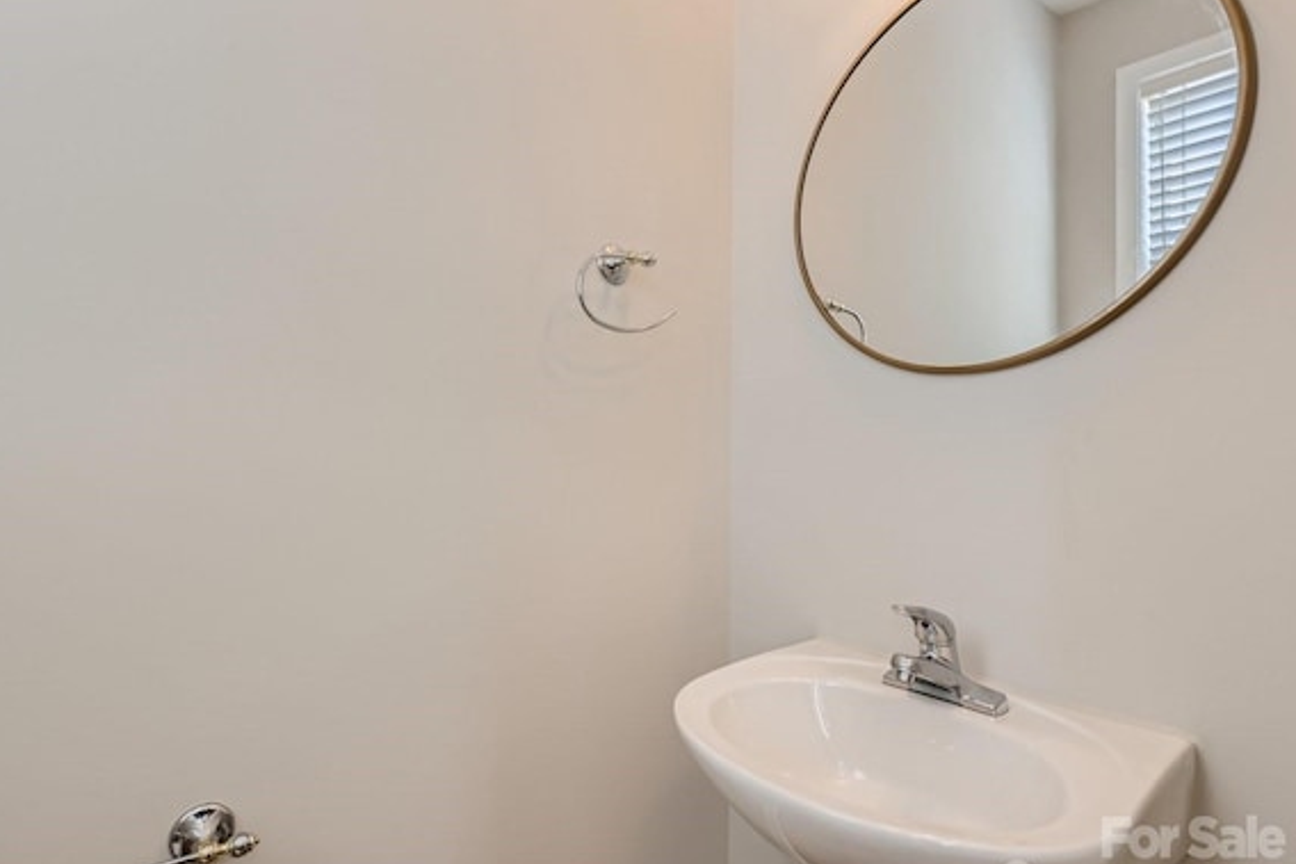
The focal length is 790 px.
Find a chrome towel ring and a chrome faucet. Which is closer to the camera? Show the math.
Chrome towel ring: at (614, 276), depth: about 107.5 cm
Chrome faucet: at (941, 666), depth: about 89.1 cm
Compare the depths: 89.1 < 107.5
Answer: chrome faucet
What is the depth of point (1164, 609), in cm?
78.4
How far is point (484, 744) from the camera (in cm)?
99.0
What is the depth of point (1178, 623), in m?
0.78
